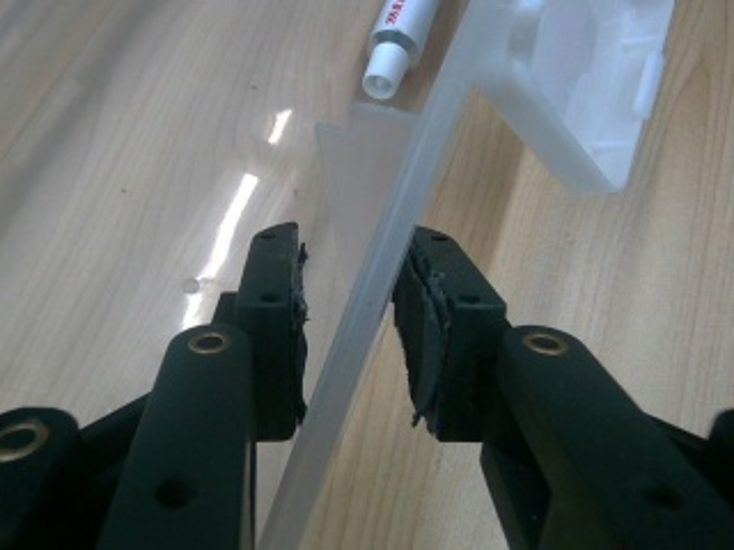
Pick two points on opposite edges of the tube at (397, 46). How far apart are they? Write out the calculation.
True size ≈ 2.1 cm
Edge pixels: (370, 37), (420, 54)
Size in the image = √((420 - 370)² + (54 - 37)²) = 53 px
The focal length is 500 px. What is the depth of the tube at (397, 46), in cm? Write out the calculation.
Depth = focal length · true size / size in the image = 500 · 2.1 / 53 = 19.8 cm
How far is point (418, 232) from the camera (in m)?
0.109
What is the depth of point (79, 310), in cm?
18.3
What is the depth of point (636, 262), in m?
0.169
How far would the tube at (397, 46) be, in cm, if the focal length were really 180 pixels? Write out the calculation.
Depth = focal length · true size / size in the image = 180 · 2.1 / 53 = 7.1 cm
